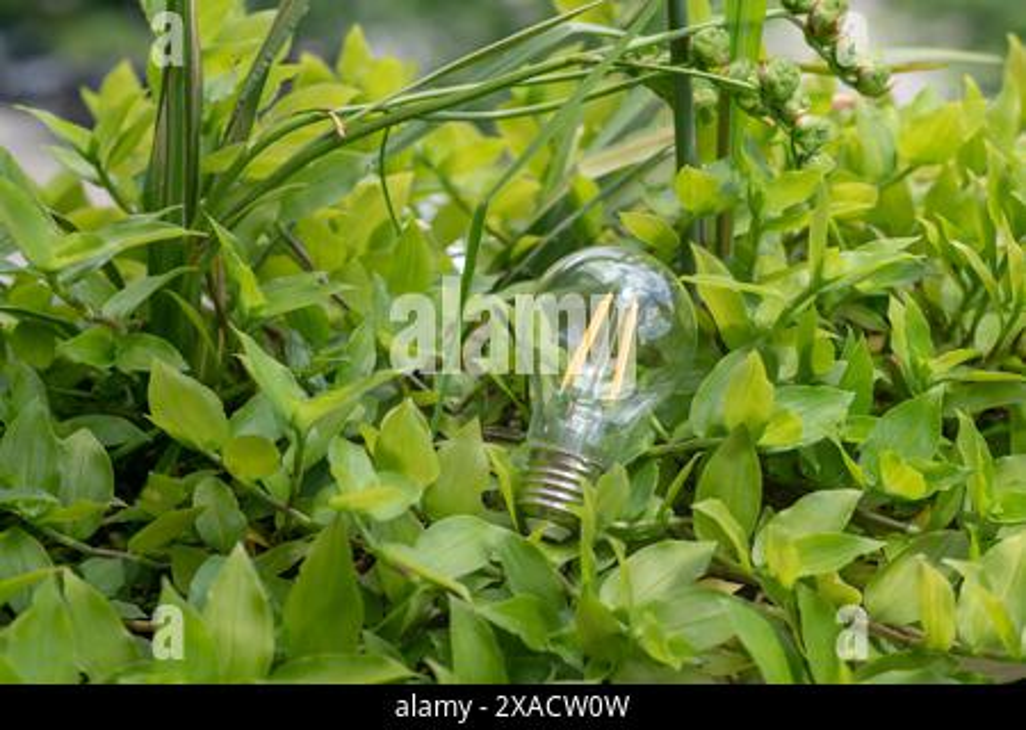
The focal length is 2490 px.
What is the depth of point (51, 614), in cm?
73.5
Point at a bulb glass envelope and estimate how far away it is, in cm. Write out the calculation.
Location: (600, 366)
Endpoints: (546, 512), (639, 254)
Apparent span = √((639 − 546)² + (512 − 254)²) = 274 px
Real span ≈ 9.6 cm
Depth = focal length × real span ÷ apparent span = 2490 × 9.6 ÷ 274 = 87.2 cm
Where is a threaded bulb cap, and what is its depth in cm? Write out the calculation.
Location: (555, 489)
Endpoints: (546, 534), (564, 448)
Apparent span = √((564 − 546)² + (534 − 448)²) = 88 px
Real span ≈ 2.9 cm
Depth = focal length × real span ÷ apparent span = 2490 × 2.9 ÷ 88 = 82.1 cm
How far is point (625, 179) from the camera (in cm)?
101.4
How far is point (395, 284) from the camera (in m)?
0.915
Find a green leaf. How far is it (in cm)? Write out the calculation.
Location: (340, 671)
Endpoints: (274, 671), (409, 669)
Apparent span = √((409 − 274)² + (671 − 669)²) = 135 px
Real span ≈ 4.0 cm
Depth = focal length × real span ÷ apparent span = 2490 × 4.0 ÷ 135 = 73.8 cm
